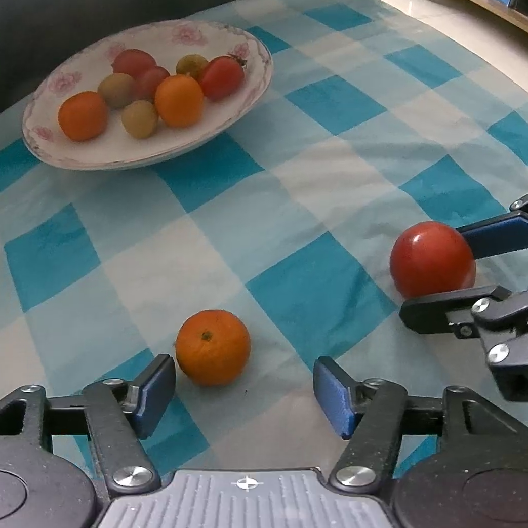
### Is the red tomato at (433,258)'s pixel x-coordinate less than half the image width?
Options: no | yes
no

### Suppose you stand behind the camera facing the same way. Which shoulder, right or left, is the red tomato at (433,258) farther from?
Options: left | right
left

